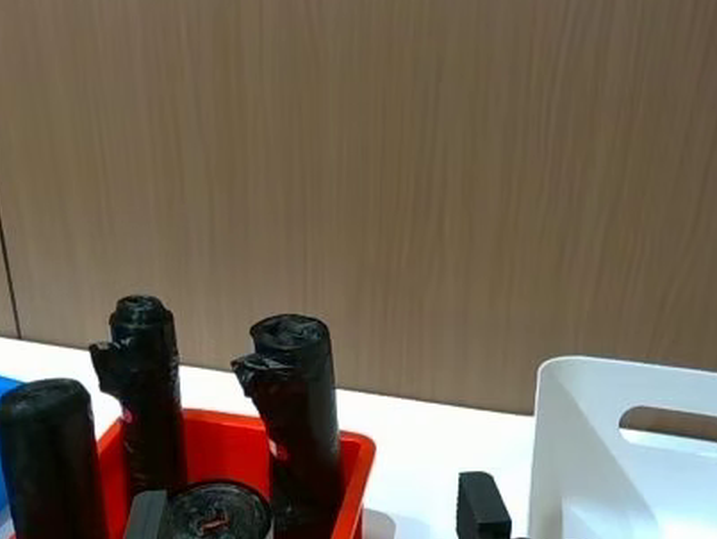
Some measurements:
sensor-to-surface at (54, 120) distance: 0.632 meters.
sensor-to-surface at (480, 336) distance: 0.612 meters.
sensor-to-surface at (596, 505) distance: 0.498 meters.
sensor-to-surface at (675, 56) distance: 0.505 meters.
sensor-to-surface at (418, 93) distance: 0.554 meters.
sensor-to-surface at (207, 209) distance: 0.628 meters.
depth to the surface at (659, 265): 0.557 meters.
